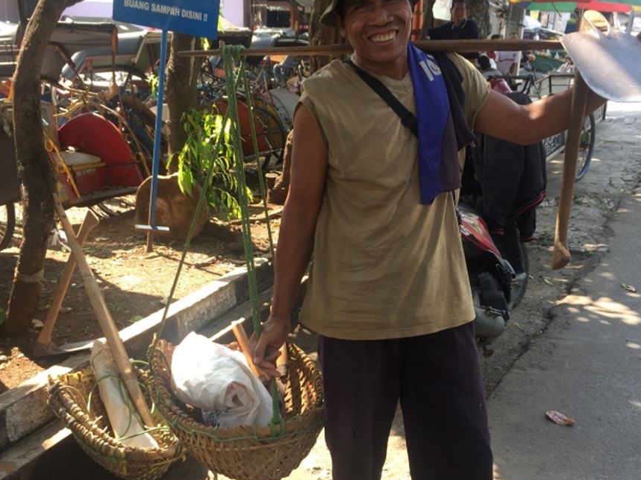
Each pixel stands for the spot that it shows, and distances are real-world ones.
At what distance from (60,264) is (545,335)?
3.18m

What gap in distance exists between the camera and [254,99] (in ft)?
23.5

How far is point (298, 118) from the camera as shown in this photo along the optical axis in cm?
173

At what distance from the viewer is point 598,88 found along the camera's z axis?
1519mm

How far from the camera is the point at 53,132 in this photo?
5.37 metres

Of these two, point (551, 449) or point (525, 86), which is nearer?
point (551, 449)

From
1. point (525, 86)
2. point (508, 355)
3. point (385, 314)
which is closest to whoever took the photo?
point (385, 314)

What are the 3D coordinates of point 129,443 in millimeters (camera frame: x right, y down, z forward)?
(-747, 796, 2699)

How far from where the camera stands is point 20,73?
3.23 m

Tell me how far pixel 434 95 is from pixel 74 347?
7.68 feet

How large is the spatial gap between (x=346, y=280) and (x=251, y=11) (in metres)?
16.7

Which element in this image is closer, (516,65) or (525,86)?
(525,86)

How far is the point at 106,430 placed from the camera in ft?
9.37

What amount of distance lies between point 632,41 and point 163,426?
2187mm

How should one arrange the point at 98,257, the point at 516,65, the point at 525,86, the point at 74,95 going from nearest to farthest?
the point at 98,257 < the point at 74,95 < the point at 525,86 < the point at 516,65

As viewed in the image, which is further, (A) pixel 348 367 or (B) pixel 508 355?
(B) pixel 508 355

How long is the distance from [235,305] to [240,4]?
14.8 meters

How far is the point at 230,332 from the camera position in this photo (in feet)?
12.8

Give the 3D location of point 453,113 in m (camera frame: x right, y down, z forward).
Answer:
(0.36, -0.34, 1.79)

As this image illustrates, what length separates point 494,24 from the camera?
26.6 metres

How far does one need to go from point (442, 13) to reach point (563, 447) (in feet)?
59.1

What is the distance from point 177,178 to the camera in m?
5.04

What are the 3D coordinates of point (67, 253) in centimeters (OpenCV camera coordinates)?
(-179, 10, 486)
